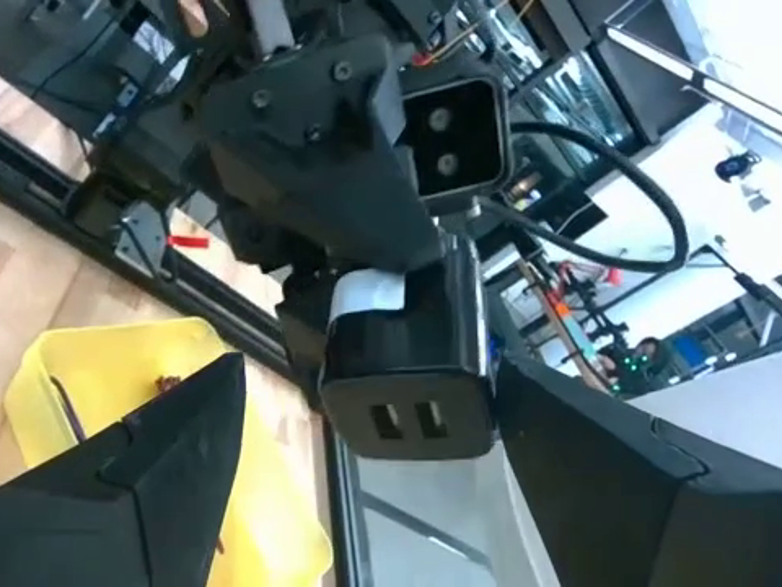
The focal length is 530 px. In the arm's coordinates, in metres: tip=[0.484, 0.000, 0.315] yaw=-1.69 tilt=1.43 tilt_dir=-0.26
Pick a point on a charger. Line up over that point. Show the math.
Charger: pixel (408, 392)
Where the gripper would land: (382, 380)
Offset right in the image ≈ -0.002 m
Offset up in the image ≈ -0.010 m
Image right, in the arm's axes = (cos(yaw), sin(yaw)) = (cos(-1.69), sin(-1.69)) = (-0.119, -0.993)
Image up, in the arm's axes = (-sin(yaw), cos(yaw)) = (0.993, -0.119)
Move = offset right × image right + offset up × image up = -0.002 × (-0.119, -0.993) + (-0.010) × (0.993, -0.119) = (-0.010, 0.003) m
Target = tip + move = (0.484, 0.000) + (-0.010, 0.003) = (0.474, 0.003) m
Length of the move = √((-0.010)² + 0.003²) = 0.010 m
Lined up already (within 0.02 m)? 0.010 < 0.02, so yes
